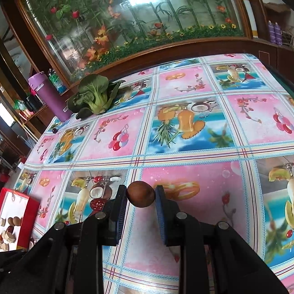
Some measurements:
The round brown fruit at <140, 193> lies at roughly 11.1 centimeters from the camera.
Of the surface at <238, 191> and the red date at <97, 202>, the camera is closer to the surface at <238, 191>.
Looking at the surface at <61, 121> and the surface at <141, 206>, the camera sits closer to the surface at <141, 206>.
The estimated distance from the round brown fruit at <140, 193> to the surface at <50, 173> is 27.1 centimeters.
